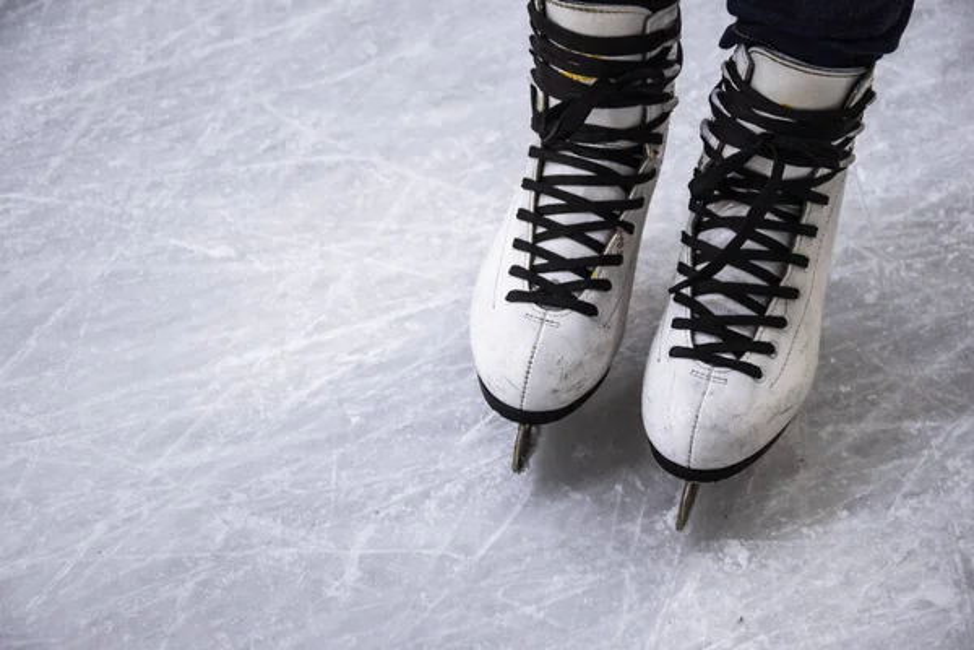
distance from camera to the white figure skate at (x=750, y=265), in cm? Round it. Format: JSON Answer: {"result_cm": 92}
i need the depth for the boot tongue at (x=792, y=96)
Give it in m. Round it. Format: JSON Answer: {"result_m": 0.88}
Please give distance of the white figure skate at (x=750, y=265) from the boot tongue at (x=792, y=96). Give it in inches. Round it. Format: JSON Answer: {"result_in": 4}
